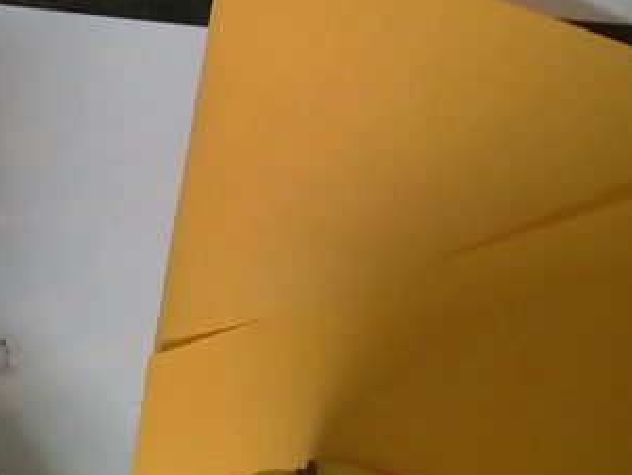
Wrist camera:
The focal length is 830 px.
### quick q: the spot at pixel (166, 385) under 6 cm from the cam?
No

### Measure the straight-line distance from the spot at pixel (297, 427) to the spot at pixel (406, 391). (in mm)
About 18 mm

